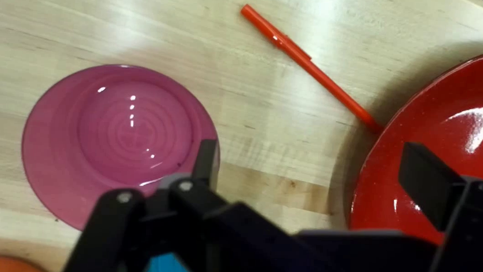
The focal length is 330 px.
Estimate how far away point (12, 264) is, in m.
0.259
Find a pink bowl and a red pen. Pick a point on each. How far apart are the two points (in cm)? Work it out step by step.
Pink bowl: pixel (134, 129), depth ≈ 24.8 cm
Red pen: pixel (307, 64), depth ≈ 24.9 cm
Offset across the image ≈ 13.7 cm
Depth offset = 24.9 - 24.8 = 0.1 cm
Distance = √(offset across the image² + depth offset²) = √(13.7² + 0.1²) = 13.7 cm
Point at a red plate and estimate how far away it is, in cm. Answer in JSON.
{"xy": [440, 102], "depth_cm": 25.9}
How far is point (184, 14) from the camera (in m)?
0.235
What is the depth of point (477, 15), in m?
0.261
